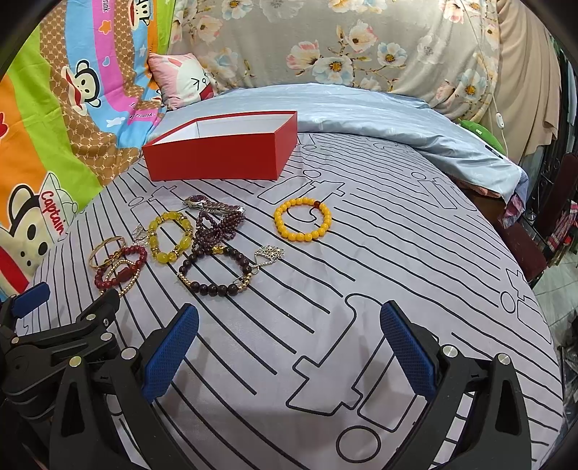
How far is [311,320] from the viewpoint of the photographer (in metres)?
0.148

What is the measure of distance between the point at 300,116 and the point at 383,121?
8.91 inches

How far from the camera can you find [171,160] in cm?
28.9

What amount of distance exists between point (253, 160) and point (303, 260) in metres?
0.160

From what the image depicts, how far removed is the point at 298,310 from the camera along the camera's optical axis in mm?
155

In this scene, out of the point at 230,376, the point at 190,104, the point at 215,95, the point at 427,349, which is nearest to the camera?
the point at 427,349

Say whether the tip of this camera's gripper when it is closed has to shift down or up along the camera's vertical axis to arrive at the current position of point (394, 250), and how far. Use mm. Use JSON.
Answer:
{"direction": "up", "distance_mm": 30}

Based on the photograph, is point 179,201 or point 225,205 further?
point 179,201

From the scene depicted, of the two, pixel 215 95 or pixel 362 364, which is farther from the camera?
pixel 215 95

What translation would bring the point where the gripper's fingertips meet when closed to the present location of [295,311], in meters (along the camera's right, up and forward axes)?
(0.002, -0.011, 0.025)

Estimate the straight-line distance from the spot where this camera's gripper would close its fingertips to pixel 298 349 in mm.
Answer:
32

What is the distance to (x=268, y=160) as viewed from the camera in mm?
272

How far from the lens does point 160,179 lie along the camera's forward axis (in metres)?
0.318

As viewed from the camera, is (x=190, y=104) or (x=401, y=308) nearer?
(x=401, y=308)

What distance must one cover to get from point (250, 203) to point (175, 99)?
93.7cm

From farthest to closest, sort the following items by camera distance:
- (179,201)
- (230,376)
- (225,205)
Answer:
1. (179,201)
2. (225,205)
3. (230,376)

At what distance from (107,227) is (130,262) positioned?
107 mm

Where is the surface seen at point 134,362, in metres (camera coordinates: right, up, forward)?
(-0.056, -0.043, 0.057)

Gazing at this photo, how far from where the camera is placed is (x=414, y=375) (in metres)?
0.068

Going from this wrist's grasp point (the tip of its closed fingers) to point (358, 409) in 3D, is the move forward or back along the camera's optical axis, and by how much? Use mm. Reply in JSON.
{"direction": "back", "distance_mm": 30}

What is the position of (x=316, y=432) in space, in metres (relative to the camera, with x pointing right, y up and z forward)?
(0.014, -0.105, 0.090)

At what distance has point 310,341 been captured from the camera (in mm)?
136

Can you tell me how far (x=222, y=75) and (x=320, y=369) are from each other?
1.387m

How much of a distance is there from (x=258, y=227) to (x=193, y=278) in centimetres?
8.2

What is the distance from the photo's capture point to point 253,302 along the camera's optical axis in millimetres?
161

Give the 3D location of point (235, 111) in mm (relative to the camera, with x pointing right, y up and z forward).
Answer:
(-159, 384, 559)

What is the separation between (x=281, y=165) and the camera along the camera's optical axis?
0.304m
